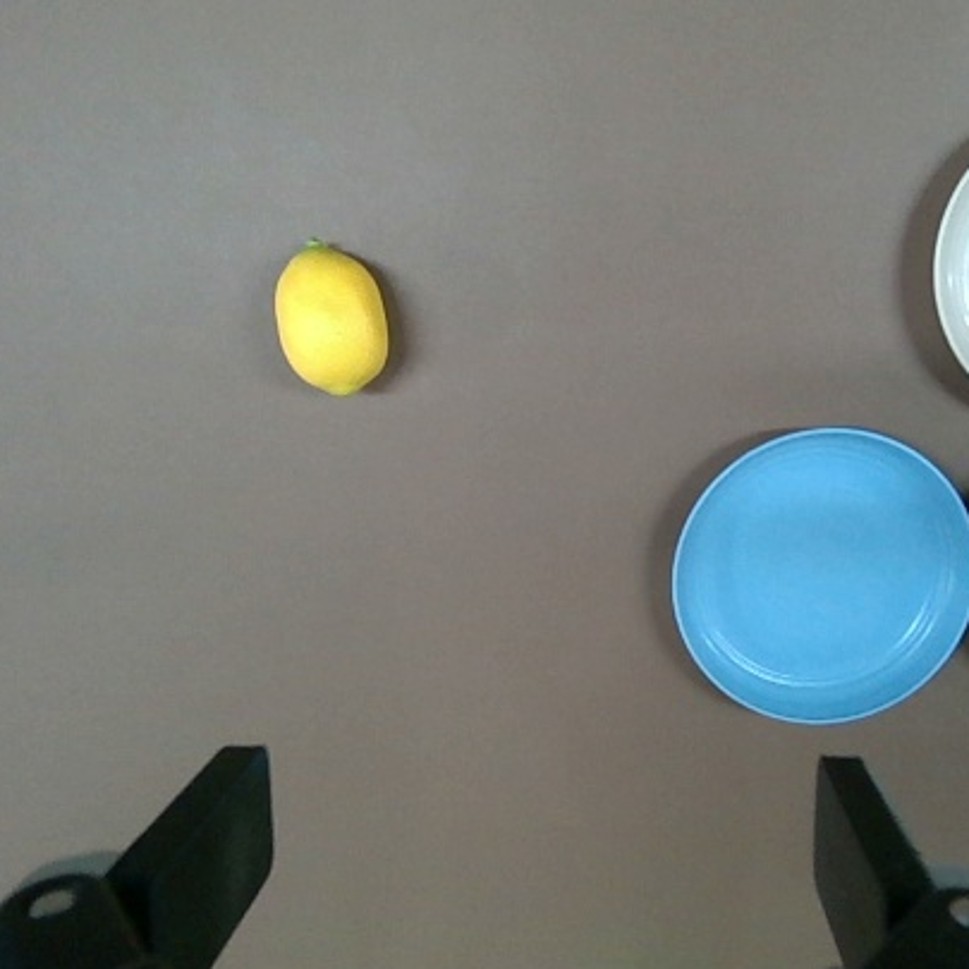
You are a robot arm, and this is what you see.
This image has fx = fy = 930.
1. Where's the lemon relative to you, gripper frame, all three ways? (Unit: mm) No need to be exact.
left 141 millimeters / up 100 millimeters / forward 363 millimeters
